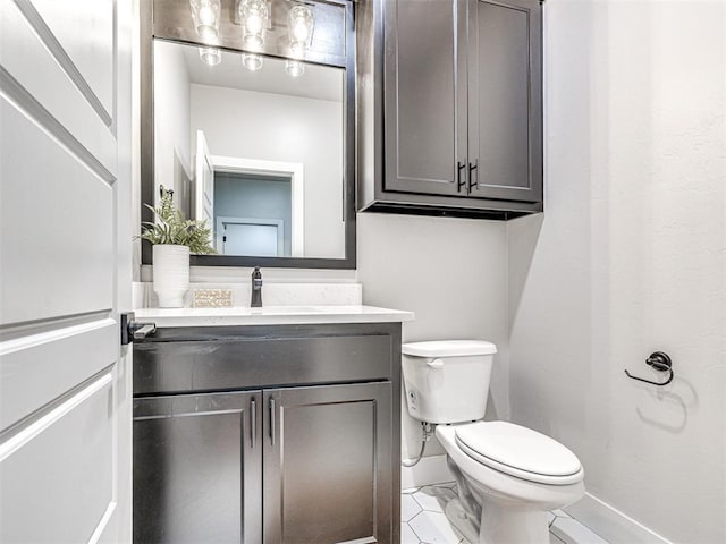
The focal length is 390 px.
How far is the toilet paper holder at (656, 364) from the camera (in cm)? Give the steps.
Edges: (624, 370), (673, 370)
Physical size: about 16.7 cm
Apparent size = 673 - 624 = 49 px
Distance = focal length * physical size / apparent size = 390 * 16.7 / 49 = 132.9 cm
